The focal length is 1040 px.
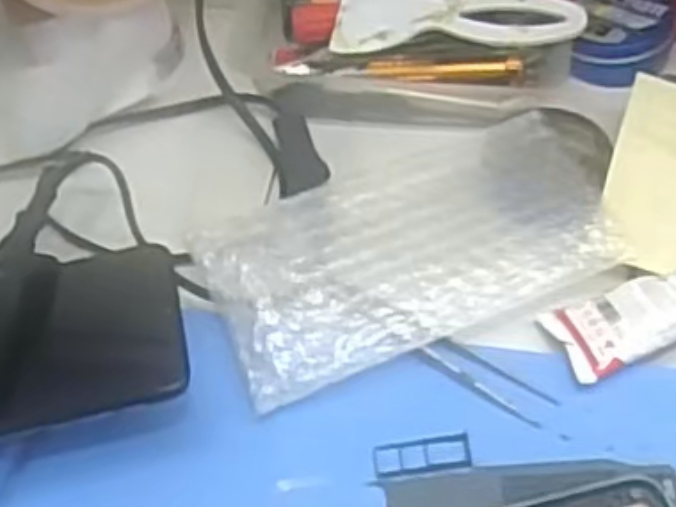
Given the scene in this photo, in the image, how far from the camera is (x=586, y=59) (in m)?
0.54

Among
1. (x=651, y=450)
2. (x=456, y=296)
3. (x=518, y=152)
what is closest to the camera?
(x=651, y=450)

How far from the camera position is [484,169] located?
18.37 inches

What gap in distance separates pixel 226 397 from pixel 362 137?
166 millimetres

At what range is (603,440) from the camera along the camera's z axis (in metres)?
0.39

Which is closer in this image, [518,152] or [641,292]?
[641,292]

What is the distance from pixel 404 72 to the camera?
53.9 cm

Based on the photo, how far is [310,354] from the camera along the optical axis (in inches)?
16.30

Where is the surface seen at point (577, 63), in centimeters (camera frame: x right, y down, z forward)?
(12.6, -10.0, 54.1)

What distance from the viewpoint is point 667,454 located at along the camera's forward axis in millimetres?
384

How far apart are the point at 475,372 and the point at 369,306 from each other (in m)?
0.05

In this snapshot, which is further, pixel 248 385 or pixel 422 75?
pixel 422 75

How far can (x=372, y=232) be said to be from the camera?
0.45 m

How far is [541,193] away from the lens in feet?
1.51

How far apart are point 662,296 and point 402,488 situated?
13.4 cm

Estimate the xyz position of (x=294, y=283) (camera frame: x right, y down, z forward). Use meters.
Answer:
(-0.017, 0.013, 0.435)

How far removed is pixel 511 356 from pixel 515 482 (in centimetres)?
5.6

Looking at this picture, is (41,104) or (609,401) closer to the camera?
(609,401)

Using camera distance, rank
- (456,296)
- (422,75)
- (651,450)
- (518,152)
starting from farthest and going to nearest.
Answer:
1. (422,75)
2. (518,152)
3. (456,296)
4. (651,450)

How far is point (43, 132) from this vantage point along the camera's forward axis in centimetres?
52.3

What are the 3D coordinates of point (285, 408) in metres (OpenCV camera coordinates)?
(-0.020, 0.060, 0.411)

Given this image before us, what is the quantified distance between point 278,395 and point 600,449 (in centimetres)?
12.6

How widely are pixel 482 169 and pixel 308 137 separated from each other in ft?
0.29
